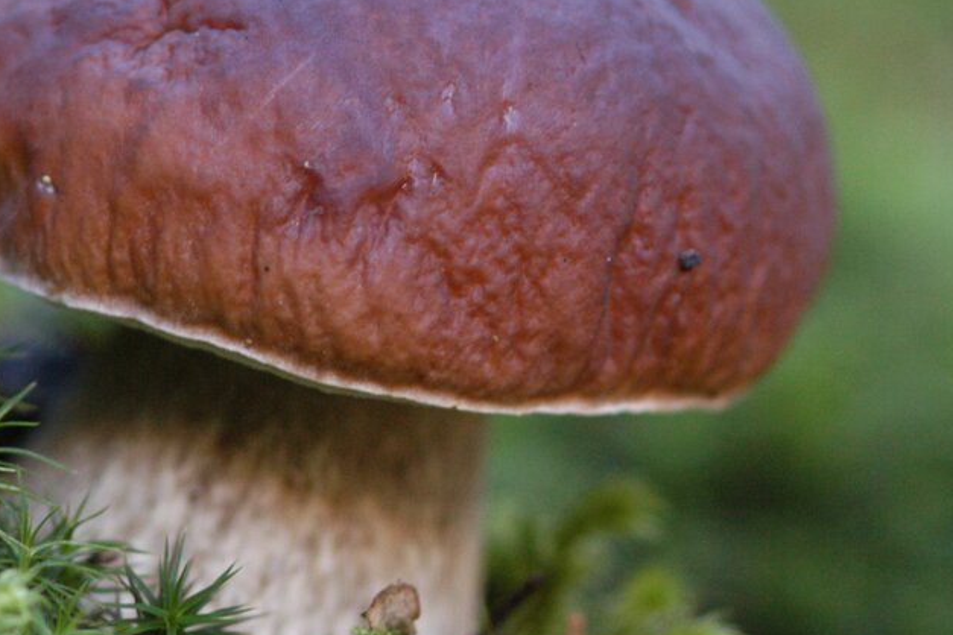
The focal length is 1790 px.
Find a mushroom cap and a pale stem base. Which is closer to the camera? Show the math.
Mushroom cap: pixel (388, 126), depth ≈ 11.9 cm
Pale stem base: pixel (275, 492), depth ≈ 14.1 cm
Depths: 11.9 < 14.1
Closer to the camera: mushroom cap
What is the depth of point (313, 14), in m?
0.12
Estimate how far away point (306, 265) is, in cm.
11.8
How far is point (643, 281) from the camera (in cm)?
12.5
